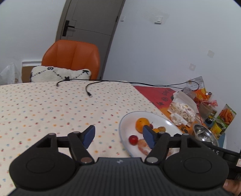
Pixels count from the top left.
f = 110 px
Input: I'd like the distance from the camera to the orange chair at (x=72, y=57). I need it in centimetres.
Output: 80.4 cm
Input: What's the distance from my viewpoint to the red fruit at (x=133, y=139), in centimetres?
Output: 26.2 cm
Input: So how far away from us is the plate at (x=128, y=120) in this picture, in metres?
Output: 0.309 m
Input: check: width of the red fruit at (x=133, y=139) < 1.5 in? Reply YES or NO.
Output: YES
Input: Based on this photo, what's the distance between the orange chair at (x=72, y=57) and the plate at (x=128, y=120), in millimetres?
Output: 759 mm
